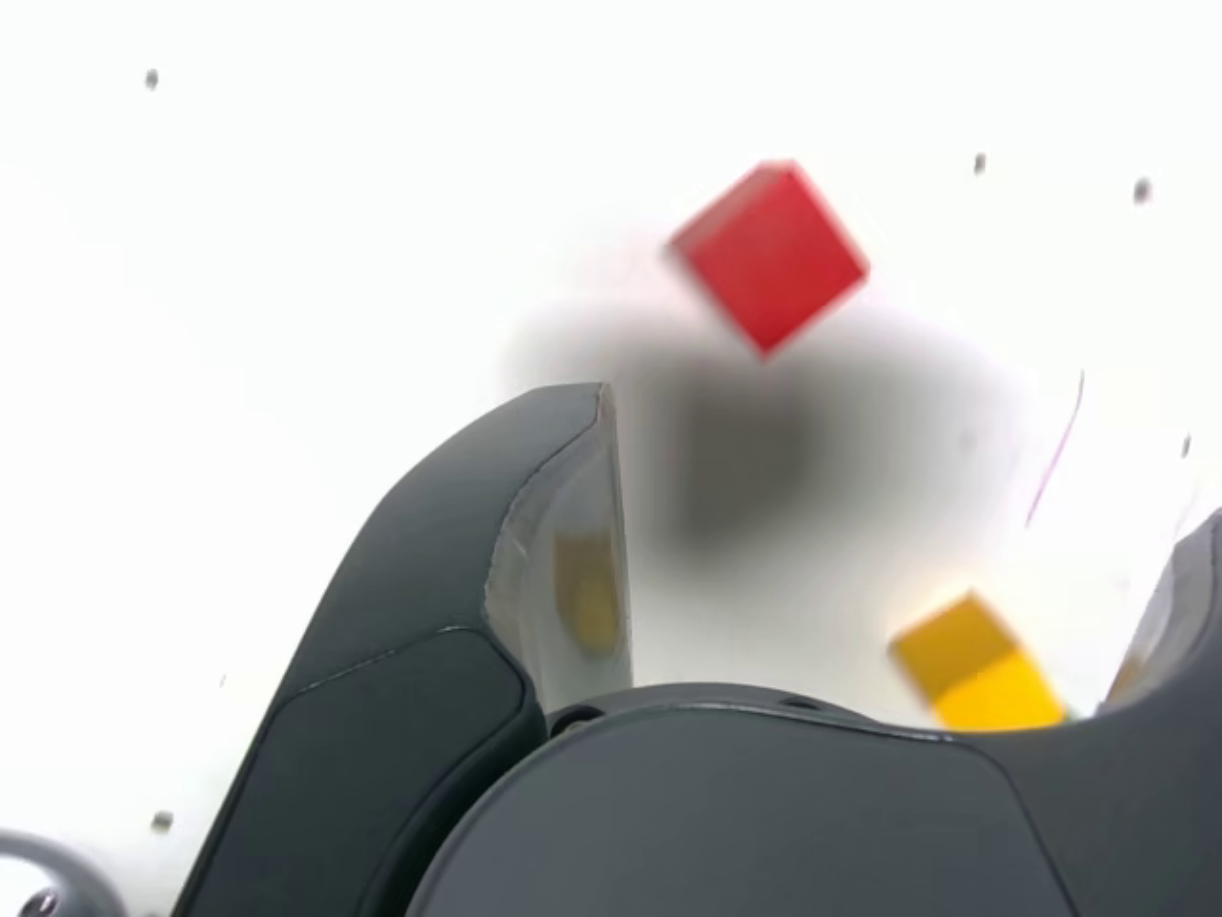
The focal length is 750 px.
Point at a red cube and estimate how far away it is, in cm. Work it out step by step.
Location: (766, 249)
Edges: (725, 195), (820, 312)
Size in pixels = sqrt((820 - 725)**2 + (312 - 195)**2) = 151 px
Real size ~ 4.7 cm
Depth = focal length * real size / size in pixels = 750 * 4.7 / 151 = 23.3 cm
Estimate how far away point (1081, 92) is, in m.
0.24
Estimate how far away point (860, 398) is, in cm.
27.2
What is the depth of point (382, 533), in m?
0.09
